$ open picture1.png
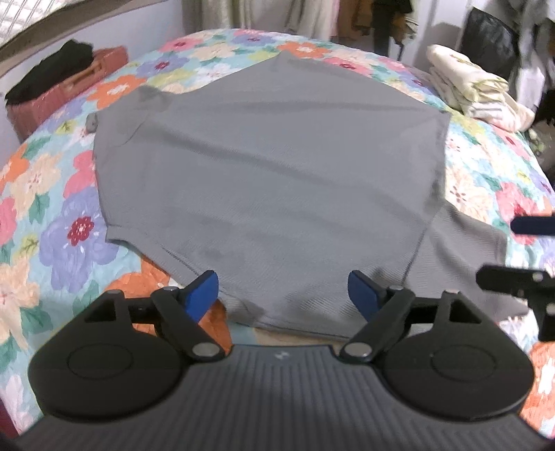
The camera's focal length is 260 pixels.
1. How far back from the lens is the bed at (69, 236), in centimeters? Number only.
27
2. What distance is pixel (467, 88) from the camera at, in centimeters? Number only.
53
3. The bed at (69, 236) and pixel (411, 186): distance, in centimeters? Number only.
51
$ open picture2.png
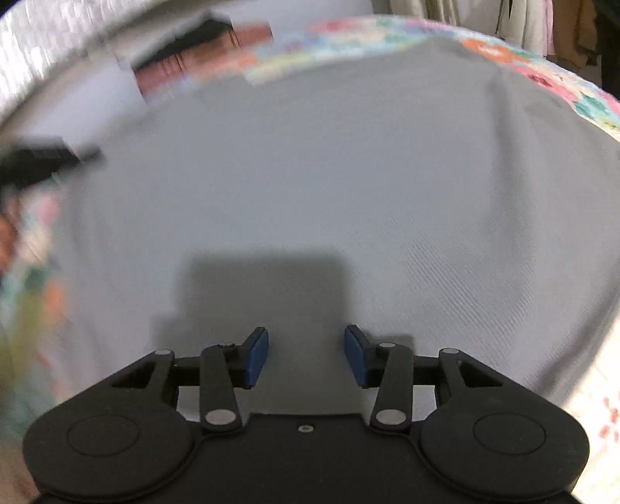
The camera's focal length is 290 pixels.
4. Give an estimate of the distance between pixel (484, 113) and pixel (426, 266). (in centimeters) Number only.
23
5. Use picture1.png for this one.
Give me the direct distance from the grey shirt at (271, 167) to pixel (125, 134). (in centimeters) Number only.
28
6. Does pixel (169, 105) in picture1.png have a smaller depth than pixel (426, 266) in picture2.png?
no
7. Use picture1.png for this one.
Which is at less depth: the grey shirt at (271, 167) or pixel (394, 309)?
pixel (394, 309)
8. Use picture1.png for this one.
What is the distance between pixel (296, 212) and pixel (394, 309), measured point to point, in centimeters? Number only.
25
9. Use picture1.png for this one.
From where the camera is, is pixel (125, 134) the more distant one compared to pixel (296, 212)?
yes
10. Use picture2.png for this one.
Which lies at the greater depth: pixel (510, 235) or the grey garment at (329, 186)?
grey garment at (329, 186)
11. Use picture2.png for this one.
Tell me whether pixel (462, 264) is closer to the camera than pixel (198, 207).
yes
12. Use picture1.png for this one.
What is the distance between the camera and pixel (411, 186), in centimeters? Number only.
37
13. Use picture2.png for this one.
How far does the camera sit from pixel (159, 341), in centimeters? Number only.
19
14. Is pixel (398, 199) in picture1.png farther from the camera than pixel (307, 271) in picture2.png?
yes
